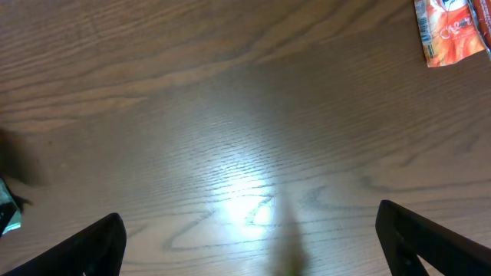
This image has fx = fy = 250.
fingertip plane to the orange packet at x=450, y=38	19.6 centimetres
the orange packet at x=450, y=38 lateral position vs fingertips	20.7 centimetres right
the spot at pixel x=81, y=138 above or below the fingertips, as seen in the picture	above
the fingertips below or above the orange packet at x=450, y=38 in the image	below
